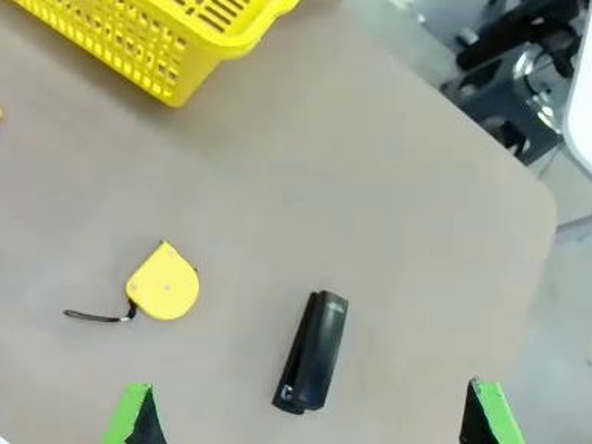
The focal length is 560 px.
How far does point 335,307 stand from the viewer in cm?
52.3

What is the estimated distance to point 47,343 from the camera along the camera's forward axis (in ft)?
1.493

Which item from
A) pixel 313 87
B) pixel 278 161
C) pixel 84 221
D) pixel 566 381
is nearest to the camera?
pixel 84 221

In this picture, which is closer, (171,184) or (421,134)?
(171,184)

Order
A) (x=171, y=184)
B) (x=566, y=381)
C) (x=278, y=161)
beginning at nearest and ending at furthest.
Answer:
1. (x=171, y=184)
2. (x=278, y=161)
3. (x=566, y=381)

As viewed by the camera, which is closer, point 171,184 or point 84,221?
point 84,221

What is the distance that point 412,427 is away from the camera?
0.562 meters

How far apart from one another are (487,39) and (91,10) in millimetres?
1776

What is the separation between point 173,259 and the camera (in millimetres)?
494

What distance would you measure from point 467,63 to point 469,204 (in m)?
1.482

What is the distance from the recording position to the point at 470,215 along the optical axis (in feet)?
2.169

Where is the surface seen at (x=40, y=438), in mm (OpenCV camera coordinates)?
(-224, 188, 431)

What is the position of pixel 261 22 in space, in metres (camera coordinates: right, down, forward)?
(-0.025, -0.143, 0.384)

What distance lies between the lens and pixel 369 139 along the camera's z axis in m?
0.631

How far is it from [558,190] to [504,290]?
5.154ft

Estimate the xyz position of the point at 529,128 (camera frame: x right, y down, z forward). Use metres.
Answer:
(0.697, -0.280, 1.566)

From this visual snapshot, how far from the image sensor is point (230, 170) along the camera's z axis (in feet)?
1.837

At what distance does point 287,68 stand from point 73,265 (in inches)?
12.43

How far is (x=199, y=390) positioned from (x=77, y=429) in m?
0.118

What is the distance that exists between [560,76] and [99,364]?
143.7 cm

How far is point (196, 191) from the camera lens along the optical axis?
21.30 inches

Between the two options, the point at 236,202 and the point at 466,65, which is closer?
the point at 236,202

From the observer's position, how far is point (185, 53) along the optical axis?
42.0cm
